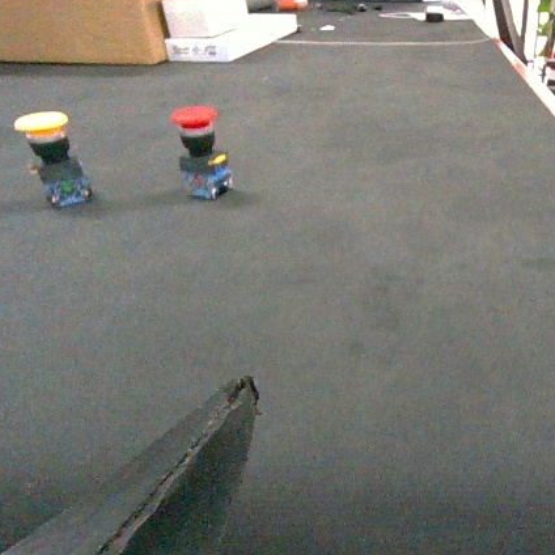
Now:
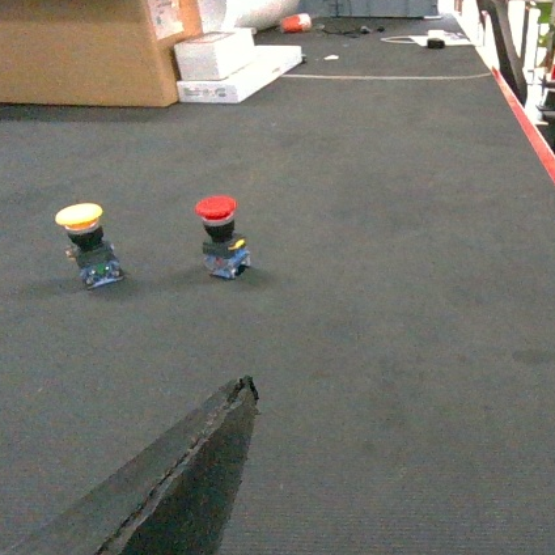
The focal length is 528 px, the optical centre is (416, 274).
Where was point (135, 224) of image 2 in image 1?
[111, 155]
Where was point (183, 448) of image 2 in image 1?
on the gripper
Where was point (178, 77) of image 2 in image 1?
[166, 35]
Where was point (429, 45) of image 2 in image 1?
[428, 18]
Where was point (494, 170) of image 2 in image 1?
[495, 114]
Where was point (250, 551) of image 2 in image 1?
hidden
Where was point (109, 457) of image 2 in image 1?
[58, 355]
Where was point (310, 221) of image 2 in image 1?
[300, 153]
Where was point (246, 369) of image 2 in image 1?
[222, 276]
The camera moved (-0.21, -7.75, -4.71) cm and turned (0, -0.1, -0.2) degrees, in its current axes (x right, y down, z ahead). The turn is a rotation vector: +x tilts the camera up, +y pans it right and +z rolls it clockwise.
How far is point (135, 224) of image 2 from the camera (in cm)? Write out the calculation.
In image 1: (111, 155)
Lens distortion: small
With the camera's turn undone = (111, 155) rotated by (0, 0.1, 0.2) degrees = (113, 154)
Shift in y = 154 - 224 = -70 px
Pixels from centre = 154 - 274 = -120 px
Depth = (focal length × move down - pixels from centre × move ahead) / shift = (528 × (-7.75) - (-120) × (-4.71)) / (-70) = (-4092 - 565.2) / (-70) = -4657.2 / (-70) = 66.5 cm
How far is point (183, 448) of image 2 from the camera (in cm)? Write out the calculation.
In image 1: it moves with the camera, so can't triangulate
Estimated depth ≈ 7.8 cm
